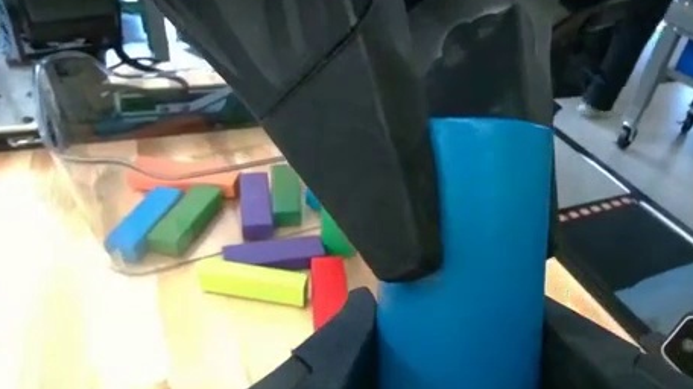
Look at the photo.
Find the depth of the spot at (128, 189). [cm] 45.0 cm
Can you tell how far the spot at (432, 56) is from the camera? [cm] 12.1 cm
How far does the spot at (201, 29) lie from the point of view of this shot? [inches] 3.7 in
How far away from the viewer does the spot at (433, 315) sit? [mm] 75 mm
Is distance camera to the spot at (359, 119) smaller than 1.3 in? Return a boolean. False
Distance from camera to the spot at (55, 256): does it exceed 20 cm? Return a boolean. True
